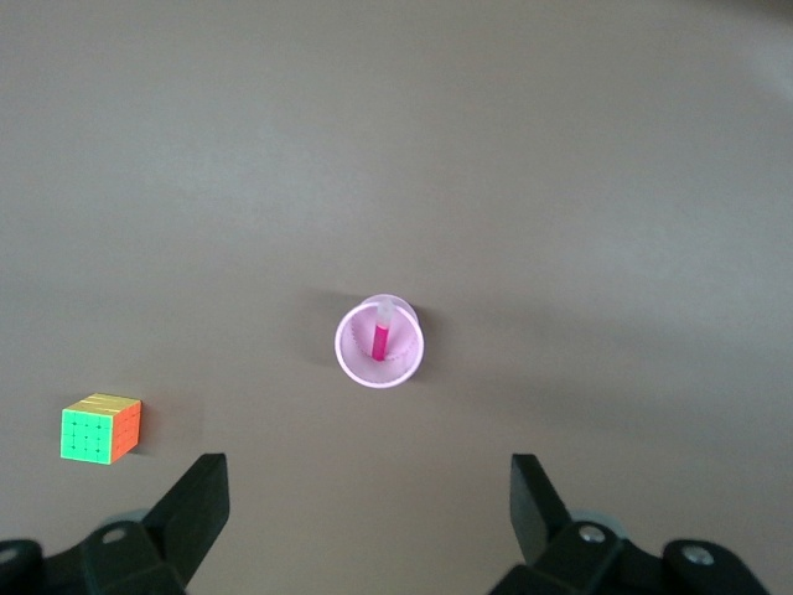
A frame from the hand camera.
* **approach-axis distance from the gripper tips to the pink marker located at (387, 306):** 0.31 m.
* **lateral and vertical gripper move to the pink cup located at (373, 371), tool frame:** Left: 0.02 m; down: 0.05 m.
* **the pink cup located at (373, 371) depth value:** 0.54 m.
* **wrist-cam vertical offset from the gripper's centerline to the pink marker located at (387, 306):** Up: 0.03 m.
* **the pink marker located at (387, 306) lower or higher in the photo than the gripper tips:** Higher.
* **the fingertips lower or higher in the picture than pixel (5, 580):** Higher.
